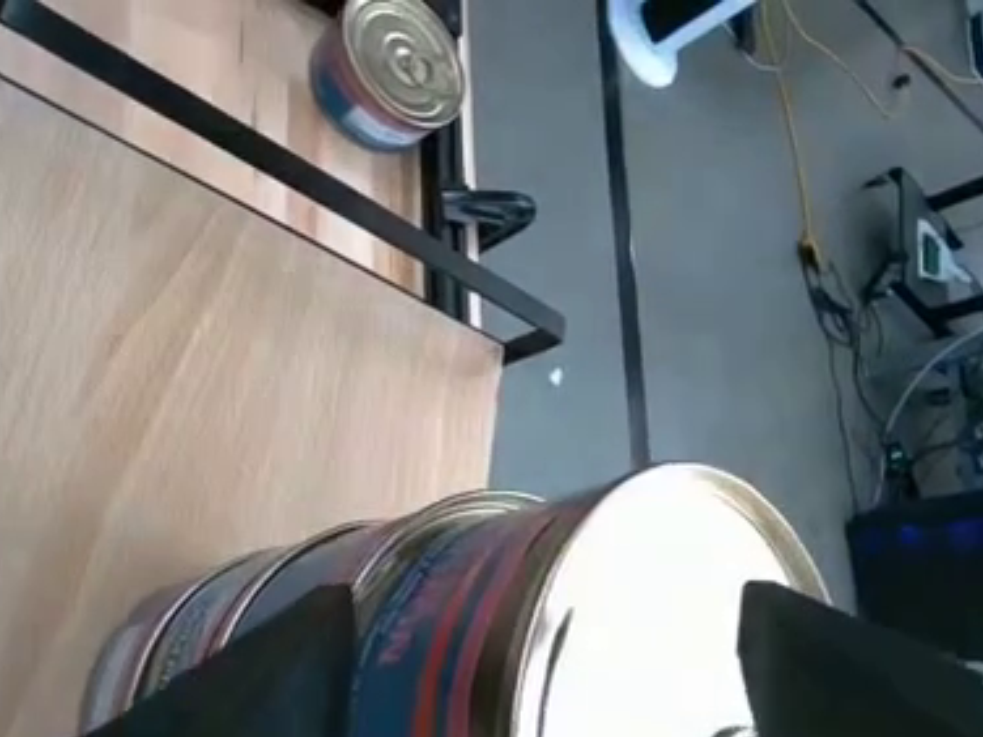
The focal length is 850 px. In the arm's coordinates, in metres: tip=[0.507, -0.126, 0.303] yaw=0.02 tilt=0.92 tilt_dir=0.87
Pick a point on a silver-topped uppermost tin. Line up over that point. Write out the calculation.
Silver-topped uppermost tin: at (660, 654)
Where the gripper would land: (562, 616)
Offset right in the picture ≈ 0.013 m
Offset up in the picture ≈ -0.005 m
Picture right, in the arm's axes = (cos(yaw), sin(yaw)) = (cos(0.02), sin(0.02)) = (1.000, 0.020)
Picture up, in the arm's axes = (-sin(yaw), cos(yaw)) = (-0.020, 1.000)
Move = offset right × picture right + offset up × picture up = 0.013 × (1.000, 0.020) + (-0.005) × (-0.020, 1.000) = (0.013, -0.005) m
Goal = tip + move = (0.507, -0.126) + (0.013, -0.005) = (0.520, -0.131) m
Length of the move = √(0.013² + (-0.005)²) = 0.014 m
Lined up before moving (within 0.02 m)? 0.014 < 0.02, so yes
